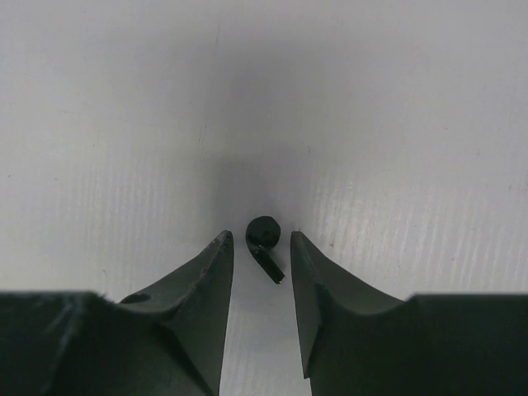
The Euclidean distance from the gripper fingertips to the black bud near (264, 234) is 0.2 centimeters.
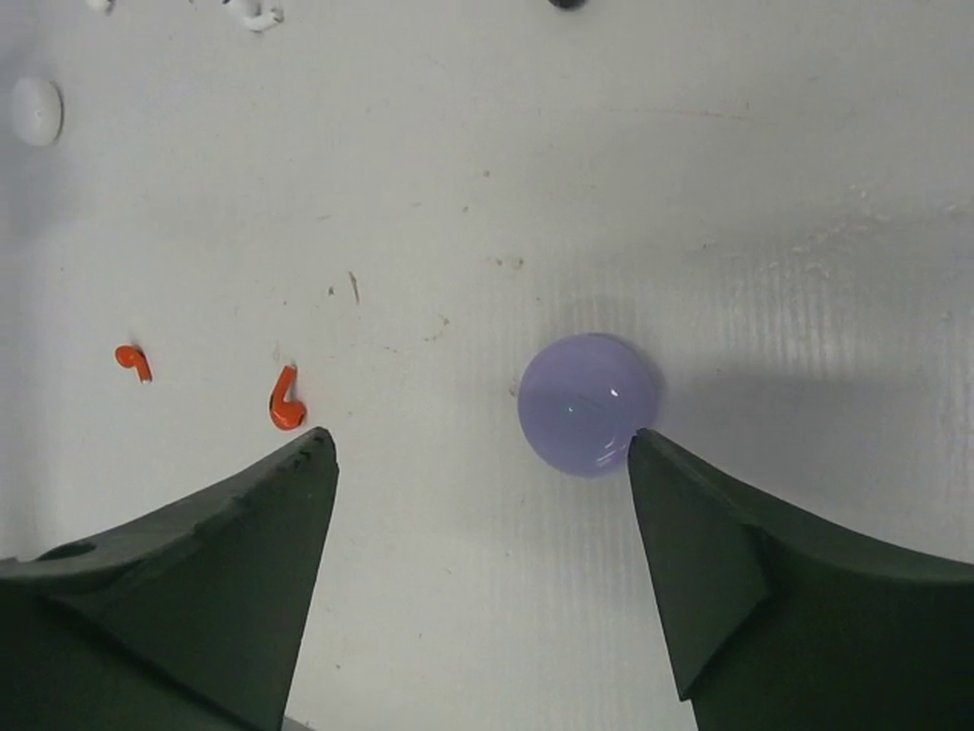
The Euclidean distance from the gripper fingertips to the glossy round lilac plastic case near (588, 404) is 5.9 centimeters.
